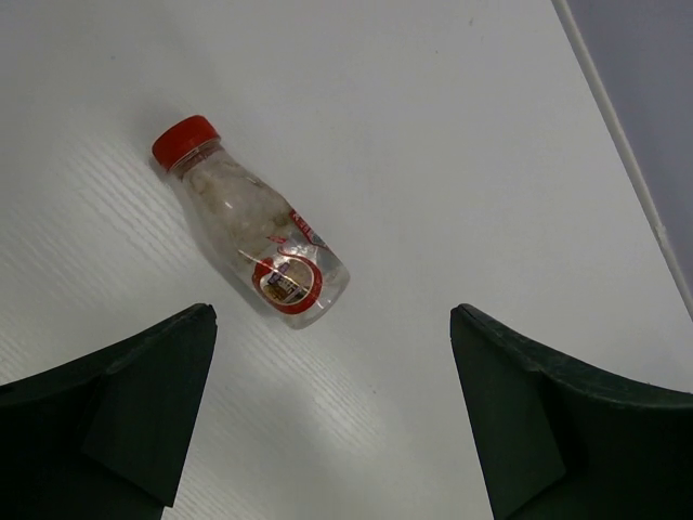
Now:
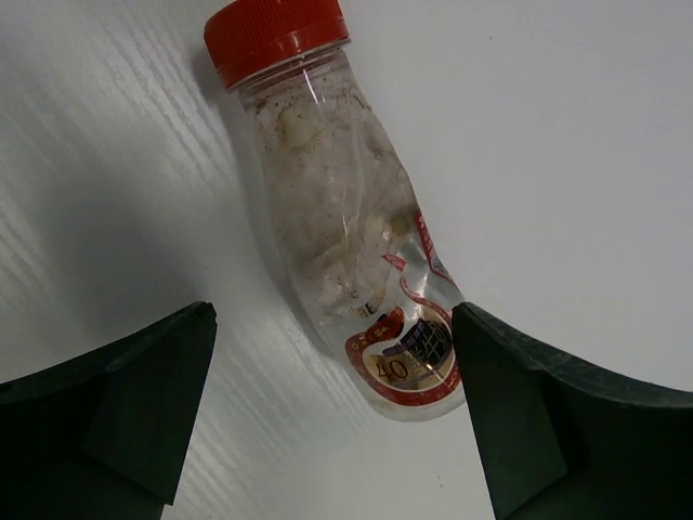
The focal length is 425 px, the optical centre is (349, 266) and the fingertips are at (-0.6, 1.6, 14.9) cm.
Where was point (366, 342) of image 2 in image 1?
[258, 278]
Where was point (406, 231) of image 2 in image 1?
[286, 223]
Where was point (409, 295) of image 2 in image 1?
[282, 253]
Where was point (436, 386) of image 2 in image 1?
[306, 296]
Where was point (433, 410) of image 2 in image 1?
[309, 311]
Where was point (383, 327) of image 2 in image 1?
[261, 267]
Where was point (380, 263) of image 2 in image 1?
[264, 240]
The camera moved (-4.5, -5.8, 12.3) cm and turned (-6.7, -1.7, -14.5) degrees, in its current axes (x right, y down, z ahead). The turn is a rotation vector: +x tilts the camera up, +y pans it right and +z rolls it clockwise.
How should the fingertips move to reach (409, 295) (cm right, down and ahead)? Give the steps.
In image 1: (282, 253)
Lens distortion: small
Corrected for the turn = (282, 253) rotated by (6.7, 1.7, 14.5) degrees = (306, 189)
Disparity in y = 189 - 295 = -106 px
Pixels from centre = 189 - 266 = -77 px
Depth = (focal length * move down - pixels from centre * move ahead) / disparity = (425 * (-5.8) - (-77) * 12.3) / (-106) = (-2465 - (-947.1)) / (-106) = -1517.9 / (-106) = 14.3 cm
Right of the camera = (x - centre x) * depth / focal length = (409 - 349) * 14.3 / 425 = 2.0 cm
Down from the camera = (y - centre y) * depth / focal length = (295 - 266) * 14.3 / 425 = 1.0 cm
From the fingertips = (right, down, depth) - fingertips = (2.0, 1.0, 14.3) - (-0.6, 1.6, 14.9) = (2.6, -0.6, -0.6) cm
Between the fingers? maybe
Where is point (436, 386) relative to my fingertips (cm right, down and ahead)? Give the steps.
In image 1: (306, 296)
Lens distortion: small
Corrected for the turn = (306, 296) rotated by (6.7, 1.7, 14.5) degrees = (319, 237)
Disparity in y = 237 - 386 = -149 px
Pixels from centre = 237 - 266 = -29 px
Depth = (focal length * move down - pixels from centre * move ahead) / disparity = (425 * (-5.8) - (-29) * 12.3) / (-149) = (-2465 - (-356.7)) / (-149) = -2108.3 / (-149) = 14.1 cm
Right of the camera = (x - centre x) * depth / focal length = (436 - 349) * 14.1 / 425 = 2.9 cm
Down from the camera = (y - centre y) * depth / focal length = (386 - 266) * 14.1 / 425 = 4.0 cm
From the fingertips = (right, down, depth) - fingertips = (2.9, 4.0, 14.1) - (-0.6, 1.6, 14.9) = (3.5, 2.4, -0.8) cm
Between the fingers? maybe
